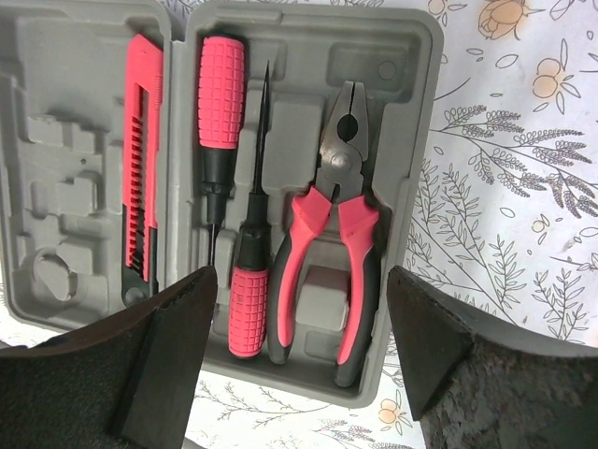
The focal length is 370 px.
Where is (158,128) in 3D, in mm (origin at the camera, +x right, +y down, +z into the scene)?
(-79, -55, 200)

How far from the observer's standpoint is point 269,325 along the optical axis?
8.15 inches

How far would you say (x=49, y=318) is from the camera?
245 mm

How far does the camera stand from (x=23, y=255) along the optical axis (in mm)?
246

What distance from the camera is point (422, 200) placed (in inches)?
7.66

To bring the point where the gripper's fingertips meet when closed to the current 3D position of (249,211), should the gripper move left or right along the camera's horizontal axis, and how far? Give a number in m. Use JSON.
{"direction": "left", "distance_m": 0.028}

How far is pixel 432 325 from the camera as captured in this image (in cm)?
9.6

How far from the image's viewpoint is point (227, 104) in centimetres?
18.2

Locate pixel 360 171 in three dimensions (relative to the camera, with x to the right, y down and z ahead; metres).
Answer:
(0.028, -0.028, 0.177)

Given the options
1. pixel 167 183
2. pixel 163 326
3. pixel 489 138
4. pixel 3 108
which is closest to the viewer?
pixel 163 326

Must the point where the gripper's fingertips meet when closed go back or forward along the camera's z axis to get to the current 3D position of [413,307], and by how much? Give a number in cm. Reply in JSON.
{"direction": "back", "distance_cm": 3.7}

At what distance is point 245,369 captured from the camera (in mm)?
215

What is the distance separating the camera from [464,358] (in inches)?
3.03

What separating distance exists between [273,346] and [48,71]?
0.215m

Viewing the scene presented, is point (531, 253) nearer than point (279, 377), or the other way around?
point (531, 253)

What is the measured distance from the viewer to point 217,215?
0.202 m

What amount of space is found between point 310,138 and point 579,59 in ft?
0.420

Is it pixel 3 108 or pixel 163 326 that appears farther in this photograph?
pixel 3 108

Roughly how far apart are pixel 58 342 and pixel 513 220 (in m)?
0.197

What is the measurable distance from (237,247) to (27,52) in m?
0.178

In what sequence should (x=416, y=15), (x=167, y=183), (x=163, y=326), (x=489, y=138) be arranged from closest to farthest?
(x=163, y=326) → (x=416, y=15) → (x=489, y=138) → (x=167, y=183)

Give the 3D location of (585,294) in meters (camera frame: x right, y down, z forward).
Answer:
(0.146, 0.034, 0.187)

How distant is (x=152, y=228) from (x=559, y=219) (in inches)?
8.59

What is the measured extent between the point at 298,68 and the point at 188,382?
15.0 centimetres

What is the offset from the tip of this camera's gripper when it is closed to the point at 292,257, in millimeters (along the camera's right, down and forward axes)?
(-4, -3, 42)

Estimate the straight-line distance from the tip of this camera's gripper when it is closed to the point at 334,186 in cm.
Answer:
5.4

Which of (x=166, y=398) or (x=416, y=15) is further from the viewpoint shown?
(x=416, y=15)
